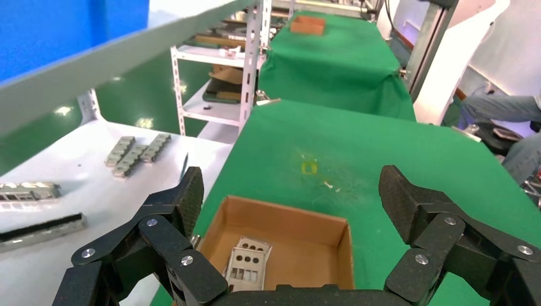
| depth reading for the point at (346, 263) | 34.9 centimeters. |
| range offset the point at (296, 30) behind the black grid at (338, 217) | Can't see any black grid. |
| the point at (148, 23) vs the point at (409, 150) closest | The point at (148, 23). |
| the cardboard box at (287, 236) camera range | 41.8 centimeters. |
